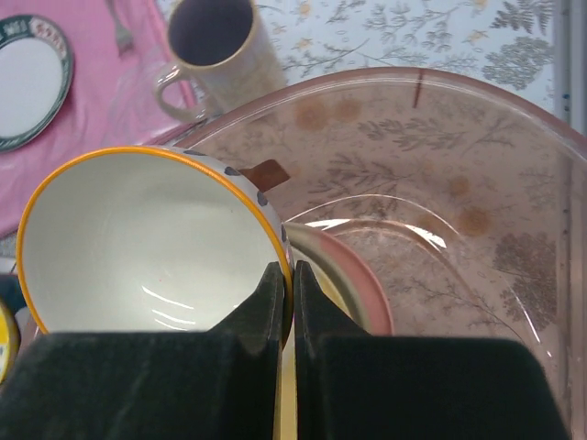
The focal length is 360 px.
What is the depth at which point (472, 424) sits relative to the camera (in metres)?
0.03

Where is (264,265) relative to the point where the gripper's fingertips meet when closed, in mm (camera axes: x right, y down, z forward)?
(-11, -1, 6)

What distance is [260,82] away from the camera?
35.2cm

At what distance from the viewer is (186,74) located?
0.33 meters

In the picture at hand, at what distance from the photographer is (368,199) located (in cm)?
37.4

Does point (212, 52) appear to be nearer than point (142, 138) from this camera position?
Yes

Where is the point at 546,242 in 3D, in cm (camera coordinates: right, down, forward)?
(23.6, 1.7, 33.3)

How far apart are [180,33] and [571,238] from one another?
1.338ft

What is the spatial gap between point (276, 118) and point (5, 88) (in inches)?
18.70

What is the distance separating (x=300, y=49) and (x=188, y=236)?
0.34m

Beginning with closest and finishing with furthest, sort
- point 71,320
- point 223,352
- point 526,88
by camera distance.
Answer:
point 223,352
point 71,320
point 526,88

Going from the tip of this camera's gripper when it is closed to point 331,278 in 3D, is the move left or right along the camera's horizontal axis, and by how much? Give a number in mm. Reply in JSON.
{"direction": "right", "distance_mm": 31}

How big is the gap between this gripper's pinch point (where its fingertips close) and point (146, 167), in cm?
7.0

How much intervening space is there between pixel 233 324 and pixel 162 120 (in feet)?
1.28

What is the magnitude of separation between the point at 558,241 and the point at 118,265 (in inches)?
14.40

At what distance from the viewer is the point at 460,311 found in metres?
0.34

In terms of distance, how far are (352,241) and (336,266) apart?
8.0 centimetres

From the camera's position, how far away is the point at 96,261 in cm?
16.0

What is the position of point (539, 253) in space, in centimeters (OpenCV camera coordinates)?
(22.9, 2.7, 33.2)

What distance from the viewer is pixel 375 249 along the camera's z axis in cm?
36.4

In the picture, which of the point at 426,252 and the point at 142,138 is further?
the point at 142,138

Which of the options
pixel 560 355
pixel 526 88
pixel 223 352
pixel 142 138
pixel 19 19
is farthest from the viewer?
pixel 19 19

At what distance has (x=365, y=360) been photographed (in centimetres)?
3.3

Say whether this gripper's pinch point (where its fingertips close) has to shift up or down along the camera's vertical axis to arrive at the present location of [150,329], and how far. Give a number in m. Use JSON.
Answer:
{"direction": "down", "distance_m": 0.030}

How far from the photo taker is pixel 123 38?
47.2 centimetres

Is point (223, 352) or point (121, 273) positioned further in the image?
point (121, 273)

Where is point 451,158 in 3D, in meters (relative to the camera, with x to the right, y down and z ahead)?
(0.160, -0.067, 0.363)
